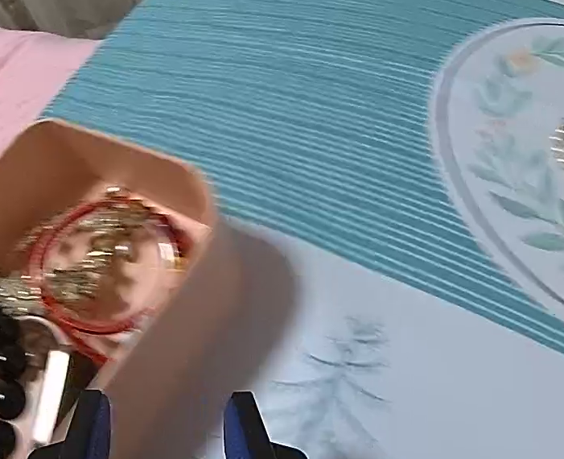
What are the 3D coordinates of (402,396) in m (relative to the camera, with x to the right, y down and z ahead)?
(0.043, 0.055, 0.160)

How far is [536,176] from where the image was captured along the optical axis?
0.652 feet

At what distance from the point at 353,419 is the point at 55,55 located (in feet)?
1.973

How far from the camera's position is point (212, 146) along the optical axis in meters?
0.241

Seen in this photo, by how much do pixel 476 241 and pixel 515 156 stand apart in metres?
0.051

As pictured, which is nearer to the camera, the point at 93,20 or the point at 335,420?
the point at 335,420

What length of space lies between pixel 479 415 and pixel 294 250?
3.76 inches

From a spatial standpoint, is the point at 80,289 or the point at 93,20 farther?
the point at 93,20

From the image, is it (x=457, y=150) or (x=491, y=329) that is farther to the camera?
(x=457, y=150)

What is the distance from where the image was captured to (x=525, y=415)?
14.8 cm

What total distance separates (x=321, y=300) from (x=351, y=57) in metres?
0.143

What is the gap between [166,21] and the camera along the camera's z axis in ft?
1.050

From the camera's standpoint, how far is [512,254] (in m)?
0.182

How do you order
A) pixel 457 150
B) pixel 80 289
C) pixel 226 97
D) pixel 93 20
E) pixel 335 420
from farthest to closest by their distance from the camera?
pixel 93 20
pixel 226 97
pixel 457 150
pixel 80 289
pixel 335 420

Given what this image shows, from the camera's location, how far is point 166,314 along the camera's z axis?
5.71 inches

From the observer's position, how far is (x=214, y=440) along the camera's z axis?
0.532ft

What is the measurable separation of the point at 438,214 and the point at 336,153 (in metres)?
0.055

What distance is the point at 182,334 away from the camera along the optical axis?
6.18 inches

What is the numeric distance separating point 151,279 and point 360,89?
0.458 feet

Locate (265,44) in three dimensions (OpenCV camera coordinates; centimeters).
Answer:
(-0.5, -10.9, 27.9)

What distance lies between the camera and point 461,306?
174 mm

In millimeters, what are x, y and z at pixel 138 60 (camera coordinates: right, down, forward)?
(-88, -112, 299)

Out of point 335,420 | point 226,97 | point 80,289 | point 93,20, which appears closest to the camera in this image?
point 335,420
